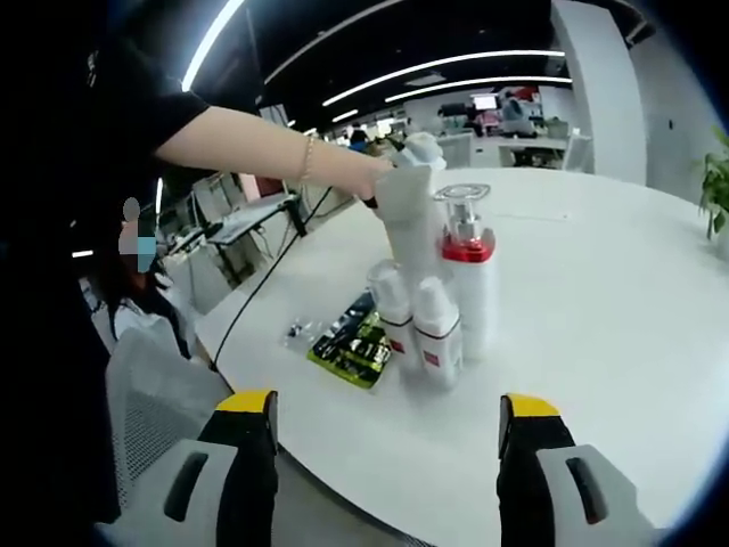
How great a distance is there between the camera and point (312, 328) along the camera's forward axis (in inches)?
13.54

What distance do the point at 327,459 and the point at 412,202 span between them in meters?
0.24

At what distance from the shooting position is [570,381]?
16.4cm

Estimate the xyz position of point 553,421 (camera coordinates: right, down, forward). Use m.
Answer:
(0.070, 0.055, 0.066)

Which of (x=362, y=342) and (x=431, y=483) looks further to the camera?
(x=362, y=342)

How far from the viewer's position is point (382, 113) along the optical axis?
421.4 cm

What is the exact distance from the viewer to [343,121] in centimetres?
423.5

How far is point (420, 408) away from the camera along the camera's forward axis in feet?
0.66

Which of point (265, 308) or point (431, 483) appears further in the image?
point (265, 308)

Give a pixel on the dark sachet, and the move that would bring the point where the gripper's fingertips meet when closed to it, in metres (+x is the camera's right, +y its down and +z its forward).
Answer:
(351, 339), offset (-0.047, 0.015, 0.173)

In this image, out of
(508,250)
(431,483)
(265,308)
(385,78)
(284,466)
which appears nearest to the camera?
(431,483)

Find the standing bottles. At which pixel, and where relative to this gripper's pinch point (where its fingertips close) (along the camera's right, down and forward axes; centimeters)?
(437, 308), offset (2.8, -3.9, 2.9)

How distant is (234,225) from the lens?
678mm

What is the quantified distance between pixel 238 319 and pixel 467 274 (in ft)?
1.47

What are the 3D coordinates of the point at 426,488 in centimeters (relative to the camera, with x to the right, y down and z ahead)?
(3.7, 16.1, 13.7)

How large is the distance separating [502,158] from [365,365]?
8.165 ft

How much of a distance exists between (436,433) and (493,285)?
135 millimetres

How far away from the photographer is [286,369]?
0.29 metres

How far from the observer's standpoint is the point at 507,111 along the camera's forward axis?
293.3cm
